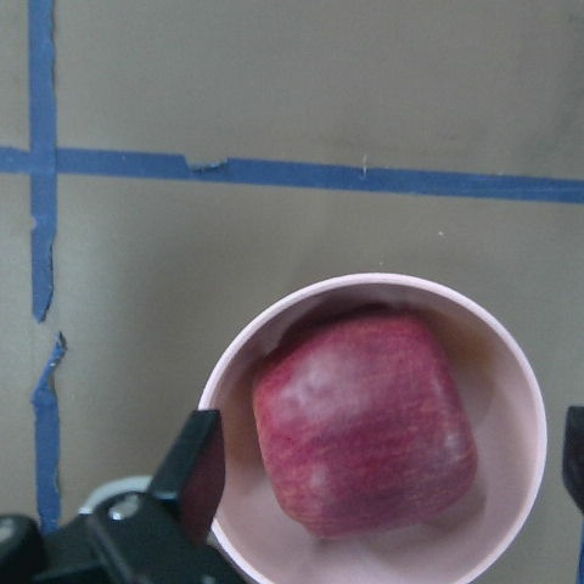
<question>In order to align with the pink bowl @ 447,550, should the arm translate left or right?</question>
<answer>Right, judging by the image.</answer>
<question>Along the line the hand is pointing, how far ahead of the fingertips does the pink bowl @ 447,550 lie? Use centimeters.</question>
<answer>Something like 3.9 cm.</answer>
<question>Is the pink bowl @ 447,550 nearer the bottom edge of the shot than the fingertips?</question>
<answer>Yes.</answer>
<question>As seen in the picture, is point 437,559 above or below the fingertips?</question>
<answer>Point 437,559 appears below the fingertips in the picture.</answer>
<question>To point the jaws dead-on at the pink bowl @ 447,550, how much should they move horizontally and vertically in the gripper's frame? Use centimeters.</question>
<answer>Shift 2.3 cm right and 6.7 cm down.</answer>
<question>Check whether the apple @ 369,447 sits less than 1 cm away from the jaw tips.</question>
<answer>No</answer>
